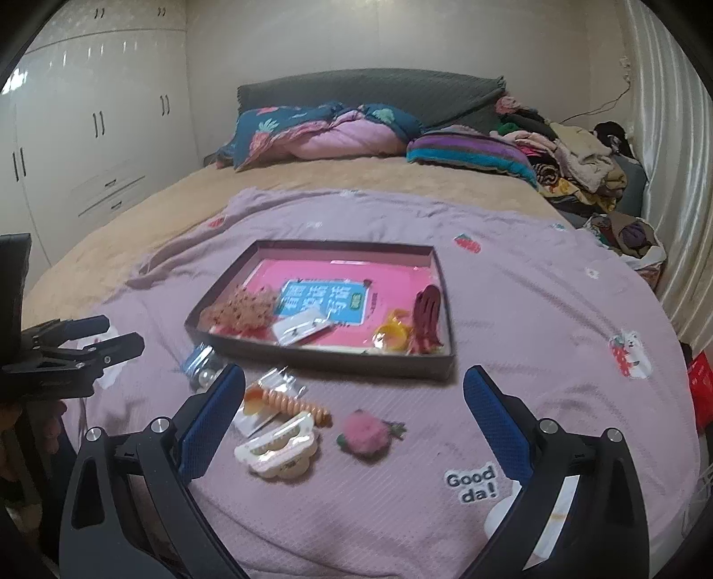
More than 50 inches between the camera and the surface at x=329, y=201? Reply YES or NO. NO
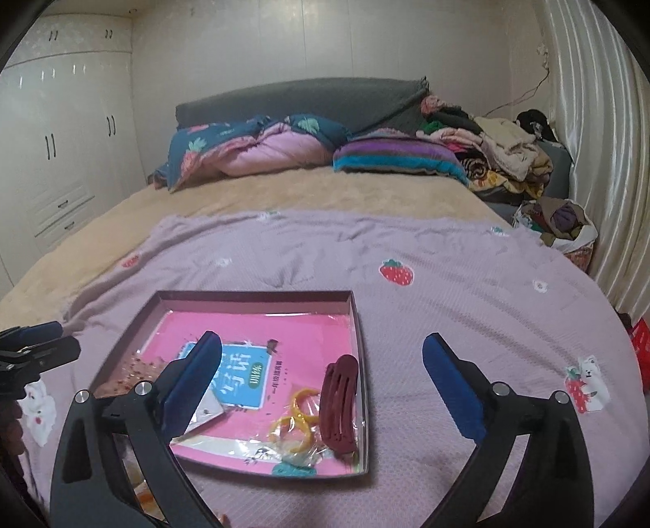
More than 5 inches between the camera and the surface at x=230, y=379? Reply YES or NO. YES
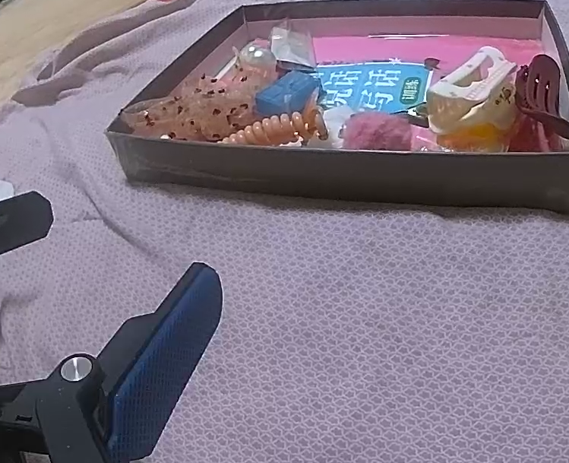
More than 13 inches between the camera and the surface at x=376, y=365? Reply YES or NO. NO
